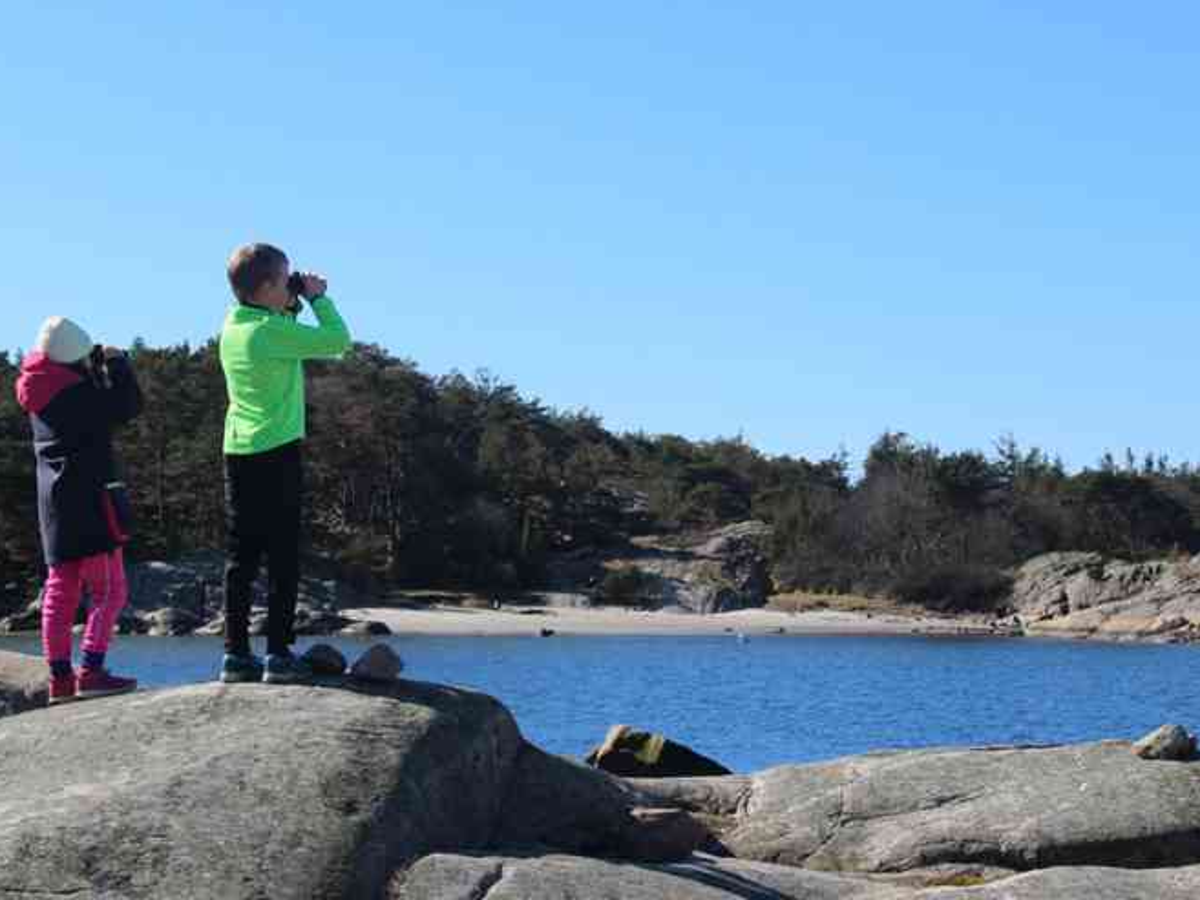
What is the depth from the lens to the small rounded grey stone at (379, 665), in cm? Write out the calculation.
Edge pixels: (349, 666), (404, 666)
True span across the line of sight ~ 32.5 cm
Apparent span = 404 - 349 = 55 px
Focal length ~ 1820 px
Distance = focal length * true span / apparent span = 1820 * 32.5 / 55 = 1075.5 cm
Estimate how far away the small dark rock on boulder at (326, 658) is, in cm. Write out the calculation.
Edge pixels: (300, 660), (347, 660)
True span across the line of sight ~ 27.5 cm
Apparent span = 347 - 300 = 47 px
Distance = focal length * true span / apparent span = 1820 * 27.5 / 47 = 1064.9 cm
